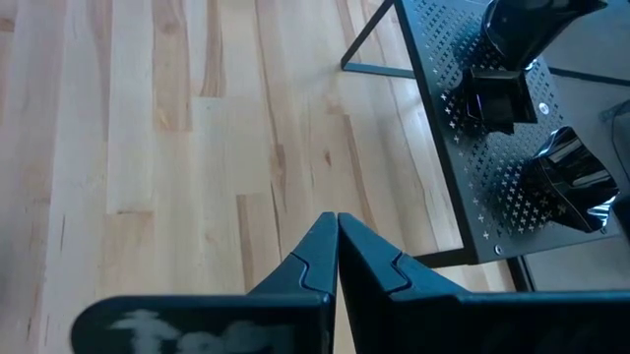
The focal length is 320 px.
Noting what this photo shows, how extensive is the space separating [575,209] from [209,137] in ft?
1.269

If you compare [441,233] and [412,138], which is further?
[412,138]

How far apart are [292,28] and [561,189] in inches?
15.93

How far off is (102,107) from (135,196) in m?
0.108

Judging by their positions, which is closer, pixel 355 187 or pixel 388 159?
pixel 355 187

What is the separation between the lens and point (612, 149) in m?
2.345

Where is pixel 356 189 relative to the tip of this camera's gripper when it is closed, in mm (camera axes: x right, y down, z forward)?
(49, 0, 327)

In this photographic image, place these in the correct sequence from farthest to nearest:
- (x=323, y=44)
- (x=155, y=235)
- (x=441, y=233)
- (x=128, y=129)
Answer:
(x=323, y=44), (x=441, y=233), (x=128, y=129), (x=155, y=235)

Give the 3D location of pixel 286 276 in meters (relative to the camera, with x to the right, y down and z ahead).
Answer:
(-0.005, 0.020, 0.064)

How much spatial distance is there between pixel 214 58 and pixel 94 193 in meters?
0.219

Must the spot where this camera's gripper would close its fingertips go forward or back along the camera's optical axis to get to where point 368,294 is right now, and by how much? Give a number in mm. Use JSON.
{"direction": "back", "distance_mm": 39}

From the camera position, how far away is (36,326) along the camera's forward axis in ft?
0.891

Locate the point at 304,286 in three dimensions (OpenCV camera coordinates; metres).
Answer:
(-0.002, 0.021, 0.060)

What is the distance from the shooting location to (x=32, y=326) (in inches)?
10.65

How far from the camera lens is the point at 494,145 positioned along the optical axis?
337 mm

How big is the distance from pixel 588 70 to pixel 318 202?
3243 millimetres

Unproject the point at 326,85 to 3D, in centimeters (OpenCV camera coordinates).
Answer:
(2.0, -13.4, 47.6)

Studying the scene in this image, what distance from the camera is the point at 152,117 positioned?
0.366 metres

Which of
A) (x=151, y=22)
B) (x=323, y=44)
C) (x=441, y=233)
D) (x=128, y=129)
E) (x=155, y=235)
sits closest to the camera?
(x=155, y=235)

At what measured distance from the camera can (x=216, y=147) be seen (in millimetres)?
383

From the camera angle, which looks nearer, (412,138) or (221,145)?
(221,145)

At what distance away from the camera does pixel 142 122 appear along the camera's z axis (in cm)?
36.0

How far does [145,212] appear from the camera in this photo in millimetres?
331

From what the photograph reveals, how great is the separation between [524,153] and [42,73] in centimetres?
52.9

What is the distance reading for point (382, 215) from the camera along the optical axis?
0.438 metres

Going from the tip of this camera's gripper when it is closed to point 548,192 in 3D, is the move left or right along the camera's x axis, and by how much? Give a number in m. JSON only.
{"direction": "right", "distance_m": 0.219}

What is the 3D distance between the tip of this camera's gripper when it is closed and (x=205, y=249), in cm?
27.0
